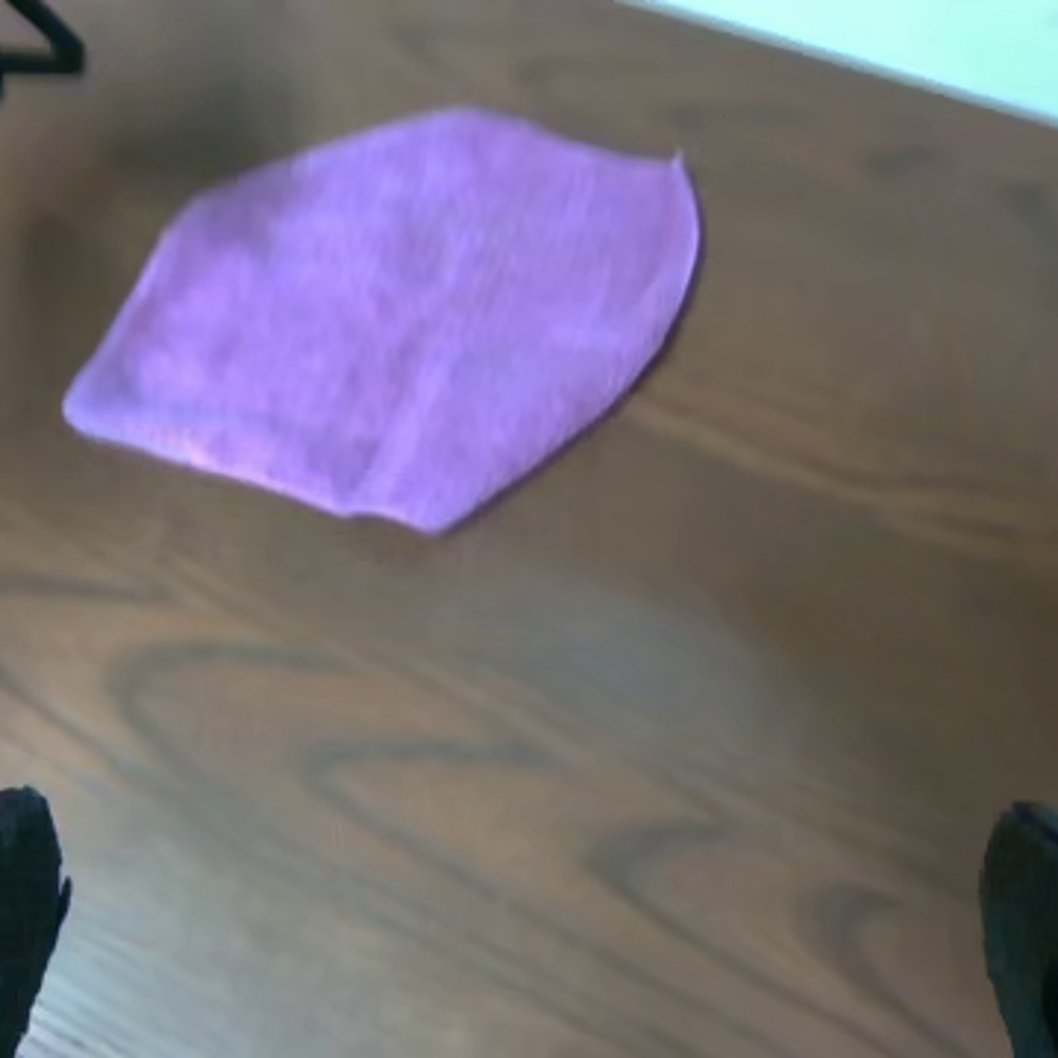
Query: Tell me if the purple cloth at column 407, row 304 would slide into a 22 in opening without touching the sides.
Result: Yes
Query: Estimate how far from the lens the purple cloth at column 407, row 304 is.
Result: ~54.0 cm
